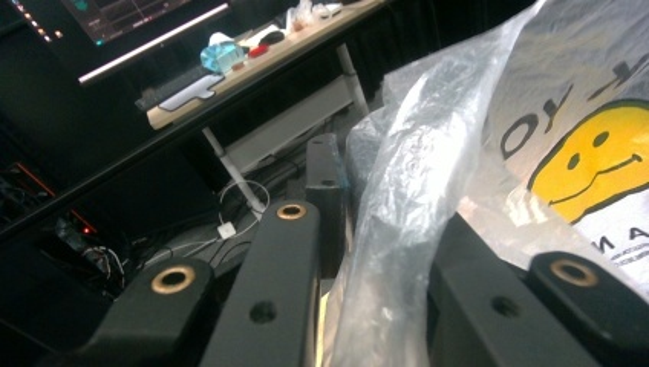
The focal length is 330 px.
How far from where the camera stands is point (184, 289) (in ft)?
0.189

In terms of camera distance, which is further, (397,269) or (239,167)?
(239,167)

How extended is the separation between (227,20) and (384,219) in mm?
1451

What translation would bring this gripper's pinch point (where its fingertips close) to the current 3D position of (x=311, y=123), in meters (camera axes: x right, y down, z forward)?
(-0.075, -0.309, 1.597)

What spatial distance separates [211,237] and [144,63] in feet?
2.720

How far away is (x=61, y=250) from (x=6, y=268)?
1.012 ft

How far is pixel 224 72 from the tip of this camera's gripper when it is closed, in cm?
108.9

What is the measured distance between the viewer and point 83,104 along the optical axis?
4.398 feet

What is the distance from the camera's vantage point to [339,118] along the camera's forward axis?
6.484 feet

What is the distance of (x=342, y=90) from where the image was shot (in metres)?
1.715

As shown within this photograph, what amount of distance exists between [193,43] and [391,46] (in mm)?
1272

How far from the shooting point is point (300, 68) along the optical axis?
3.144ft

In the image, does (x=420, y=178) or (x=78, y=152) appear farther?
(x=78, y=152)

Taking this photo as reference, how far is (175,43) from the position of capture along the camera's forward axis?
4.175 ft

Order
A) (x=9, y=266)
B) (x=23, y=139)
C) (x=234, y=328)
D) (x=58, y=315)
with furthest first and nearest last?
(x=23, y=139) > (x=58, y=315) > (x=9, y=266) > (x=234, y=328)

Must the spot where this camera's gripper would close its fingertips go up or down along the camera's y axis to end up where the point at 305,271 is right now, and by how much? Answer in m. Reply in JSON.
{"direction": "down", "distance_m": 0.020}

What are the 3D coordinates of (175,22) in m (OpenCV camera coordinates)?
(-0.548, -0.593, 1.205)

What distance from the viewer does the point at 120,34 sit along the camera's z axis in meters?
1.132

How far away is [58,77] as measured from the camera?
126.8cm

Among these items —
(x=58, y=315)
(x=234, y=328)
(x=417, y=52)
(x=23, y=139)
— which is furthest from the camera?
(x=417, y=52)

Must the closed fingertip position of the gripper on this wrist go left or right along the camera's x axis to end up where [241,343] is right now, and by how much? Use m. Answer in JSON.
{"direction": "left", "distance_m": 0.017}

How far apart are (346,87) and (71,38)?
44.89 inches

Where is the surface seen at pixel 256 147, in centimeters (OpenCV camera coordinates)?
(-32.9, -17.6, 159.2)

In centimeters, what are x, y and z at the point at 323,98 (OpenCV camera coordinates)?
(-0.8, -43.4, 168.4)

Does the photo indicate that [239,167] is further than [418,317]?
Yes

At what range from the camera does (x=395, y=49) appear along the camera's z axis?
2.125m

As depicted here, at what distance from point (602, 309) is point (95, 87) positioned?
163.2cm
